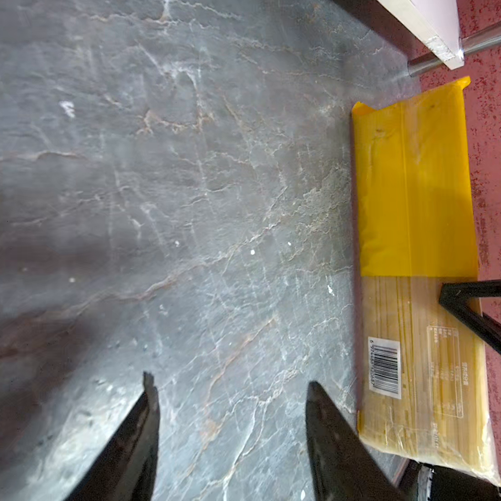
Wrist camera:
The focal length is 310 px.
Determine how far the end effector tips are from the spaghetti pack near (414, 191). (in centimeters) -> 22.7
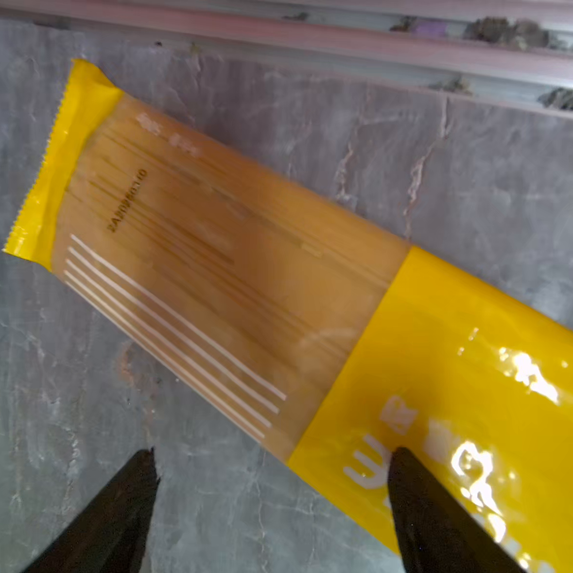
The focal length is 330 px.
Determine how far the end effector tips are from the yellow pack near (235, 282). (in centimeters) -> 5.6
